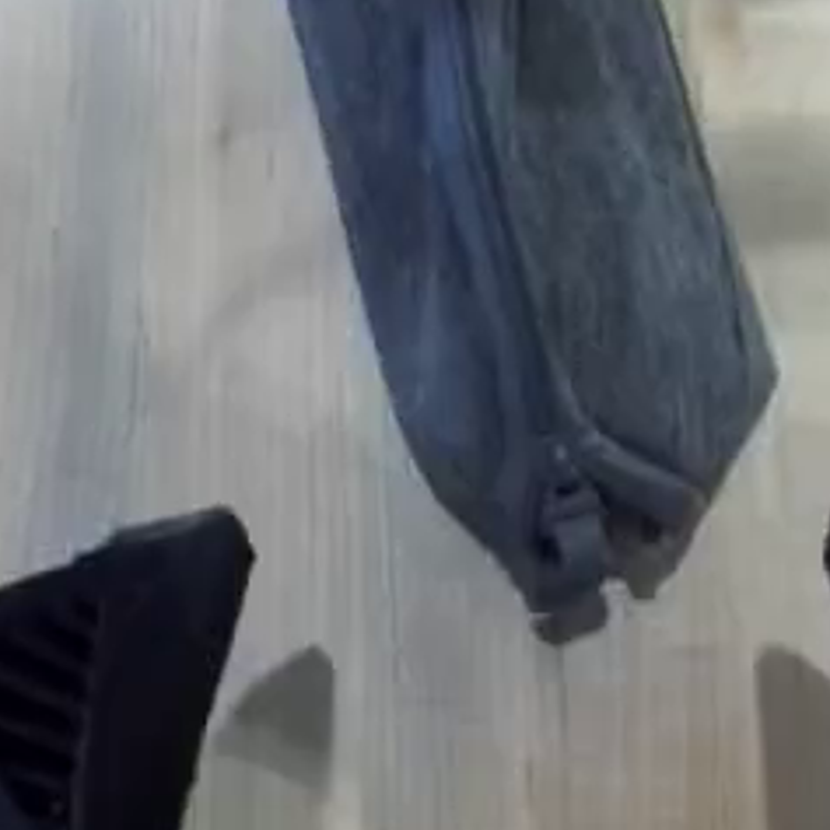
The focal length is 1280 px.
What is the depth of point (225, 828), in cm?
27.9
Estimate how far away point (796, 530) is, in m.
0.297
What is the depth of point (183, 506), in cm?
29.6
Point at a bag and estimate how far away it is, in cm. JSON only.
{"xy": [534, 229], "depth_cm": 23.1}
